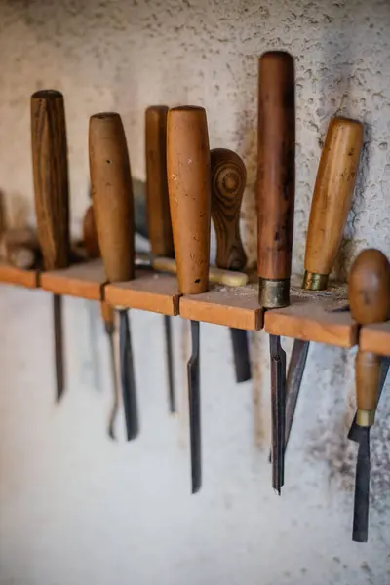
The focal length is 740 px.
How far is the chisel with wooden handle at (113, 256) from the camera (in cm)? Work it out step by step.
Edges: (103, 113), (136, 435)
Actual span: about 27.0 cm
Span in pixels = sqrt((136 - 103)^2 + (435 - 113)^2) = 324 px
Distance = focal length * actual span / span in pixels = 740 * 27.0 / 324 = 61.7 cm
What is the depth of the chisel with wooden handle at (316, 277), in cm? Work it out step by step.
Edges: (349, 118), (285, 448)
Actual span: about 26.2 cm
Span in pixels = sqrt((349 - 285)^2 + (448 - 118)^2) = 336 px
Distance = focal length * actual span / span in pixels = 740 * 26.2 / 336 = 57.7 cm
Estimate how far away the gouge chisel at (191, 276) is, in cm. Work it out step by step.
Edges: (194, 105), (191, 490)
Actual span: about 29.6 cm
Span in pixels = sqrt((194 - 191)^2 + (490 - 105)^2) = 385 px
Distance = focal length * actual span / span in pixels = 740 * 29.6 / 385 = 56.9 cm
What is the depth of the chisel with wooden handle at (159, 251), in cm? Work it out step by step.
Edges: (159, 104), (170, 413)
Actual span: about 27.0 cm
Span in pixels = sqrt((170 - 159)^2 + (413 - 104)^2) = 309 px
Distance = focal length * actual span / span in pixels = 740 * 27.0 / 309 = 64.7 cm
